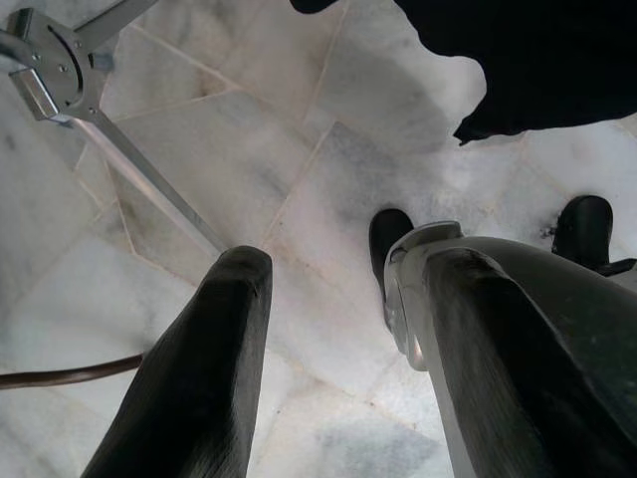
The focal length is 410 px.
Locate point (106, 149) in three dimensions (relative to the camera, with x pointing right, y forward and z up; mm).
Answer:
(-197, 366, 82)

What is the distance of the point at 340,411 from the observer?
25.49 inches

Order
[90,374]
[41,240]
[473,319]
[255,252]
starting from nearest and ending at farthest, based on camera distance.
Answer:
[473,319]
[255,252]
[90,374]
[41,240]

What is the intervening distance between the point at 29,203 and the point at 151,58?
309 mm

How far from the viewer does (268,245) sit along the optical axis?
0.63m

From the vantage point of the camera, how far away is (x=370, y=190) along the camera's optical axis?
60.9 centimetres

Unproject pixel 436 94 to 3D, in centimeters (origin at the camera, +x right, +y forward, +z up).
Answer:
(16.5, 58.6, 21.2)

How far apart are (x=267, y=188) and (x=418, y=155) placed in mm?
232

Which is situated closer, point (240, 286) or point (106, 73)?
point (240, 286)

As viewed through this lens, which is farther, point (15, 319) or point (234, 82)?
point (15, 319)

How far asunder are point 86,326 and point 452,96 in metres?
0.68

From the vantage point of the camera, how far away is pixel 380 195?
0.61m

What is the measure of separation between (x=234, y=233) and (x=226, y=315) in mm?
581

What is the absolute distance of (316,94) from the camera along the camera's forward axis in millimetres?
601

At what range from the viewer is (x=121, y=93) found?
62.5cm

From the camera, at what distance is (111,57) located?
2.033ft

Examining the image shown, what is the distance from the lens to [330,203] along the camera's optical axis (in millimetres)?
616

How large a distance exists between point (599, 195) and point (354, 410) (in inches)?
19.18

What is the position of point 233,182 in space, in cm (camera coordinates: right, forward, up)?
(-13.8, 62.6, 8.8)

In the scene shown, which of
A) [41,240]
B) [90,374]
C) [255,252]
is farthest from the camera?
[41,240]

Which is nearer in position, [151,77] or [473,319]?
[473,319]

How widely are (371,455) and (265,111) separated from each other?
0.57 metres

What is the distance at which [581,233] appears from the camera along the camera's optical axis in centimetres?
57.0
